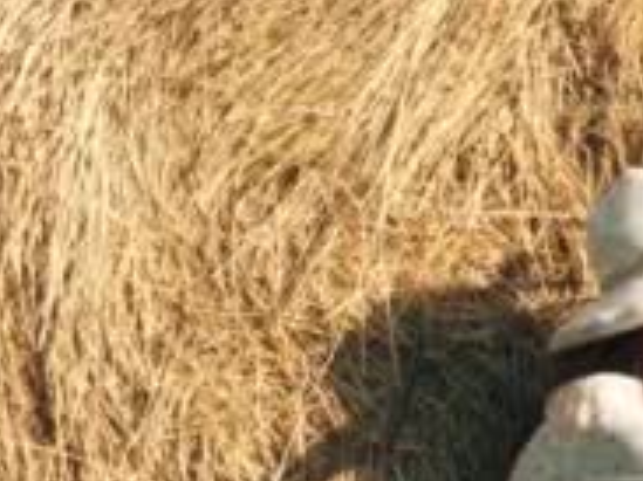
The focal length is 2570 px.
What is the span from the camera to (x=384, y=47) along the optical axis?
4958 millimetres

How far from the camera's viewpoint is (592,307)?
4.44 m

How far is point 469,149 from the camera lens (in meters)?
4.95

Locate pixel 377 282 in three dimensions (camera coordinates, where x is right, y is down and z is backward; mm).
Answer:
(107, 80, -4862)

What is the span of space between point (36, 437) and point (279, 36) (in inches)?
35.5

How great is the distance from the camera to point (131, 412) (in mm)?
4857

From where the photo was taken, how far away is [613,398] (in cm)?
421

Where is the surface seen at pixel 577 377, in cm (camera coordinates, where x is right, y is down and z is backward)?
(45, 24, -451)

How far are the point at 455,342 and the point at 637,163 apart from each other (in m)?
0.50

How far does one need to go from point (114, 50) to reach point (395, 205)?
2.05 ft

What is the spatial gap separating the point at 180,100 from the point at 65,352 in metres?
0.54

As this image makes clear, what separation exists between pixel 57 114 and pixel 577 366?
113 centimetres

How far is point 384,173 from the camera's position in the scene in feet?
16.0

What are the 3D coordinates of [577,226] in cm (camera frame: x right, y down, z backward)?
(49, -3, -490)

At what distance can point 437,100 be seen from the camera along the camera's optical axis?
16.2 feet

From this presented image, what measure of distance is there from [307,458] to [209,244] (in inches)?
17.9

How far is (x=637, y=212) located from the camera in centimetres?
438

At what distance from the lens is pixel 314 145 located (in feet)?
16.1
